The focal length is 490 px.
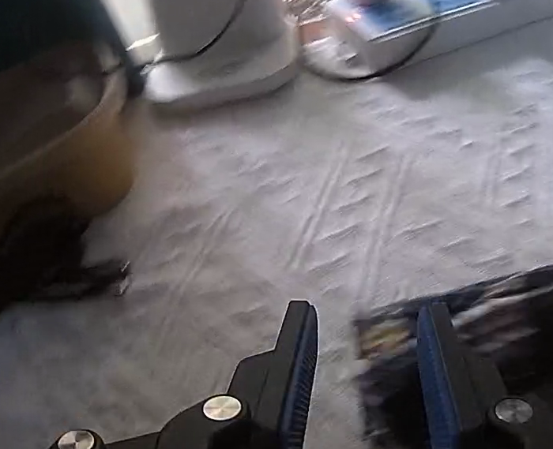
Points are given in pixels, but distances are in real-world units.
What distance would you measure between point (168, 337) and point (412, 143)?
0.157 metres

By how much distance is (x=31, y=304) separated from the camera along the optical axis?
9.11 inches

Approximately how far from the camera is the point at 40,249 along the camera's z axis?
22.6 centimetres

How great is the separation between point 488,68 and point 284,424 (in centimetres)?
27.2

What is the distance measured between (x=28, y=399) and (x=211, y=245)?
0.392ft

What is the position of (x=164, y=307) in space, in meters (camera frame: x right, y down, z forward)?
(-0.052, 0.038, 0.216)

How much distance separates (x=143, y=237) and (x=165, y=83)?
0.398 ft

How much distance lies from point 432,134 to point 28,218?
216 millimetres

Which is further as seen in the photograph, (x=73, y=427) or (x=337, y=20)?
(x=337, y=20)

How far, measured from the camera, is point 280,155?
0.862ft

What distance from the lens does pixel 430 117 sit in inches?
10.17

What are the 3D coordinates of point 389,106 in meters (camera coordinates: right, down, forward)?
(0.064, -0.069, 0.271)

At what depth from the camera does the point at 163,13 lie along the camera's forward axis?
302mm

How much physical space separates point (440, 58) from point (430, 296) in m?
0.174

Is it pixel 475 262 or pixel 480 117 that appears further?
pixel 480 117

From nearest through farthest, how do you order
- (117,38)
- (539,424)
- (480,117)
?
(539,424), (480,117), (117,38)

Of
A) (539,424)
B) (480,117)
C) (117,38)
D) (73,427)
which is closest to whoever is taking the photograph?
(539,424)

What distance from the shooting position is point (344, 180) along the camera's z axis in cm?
24.2

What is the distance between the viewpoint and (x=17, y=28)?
26.0 centimetres

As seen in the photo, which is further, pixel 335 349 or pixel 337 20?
pixel 337 20

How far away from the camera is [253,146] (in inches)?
10.71

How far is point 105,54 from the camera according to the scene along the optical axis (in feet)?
0.874

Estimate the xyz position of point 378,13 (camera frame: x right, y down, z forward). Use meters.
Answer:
(0.063, -0.138, 0.289)
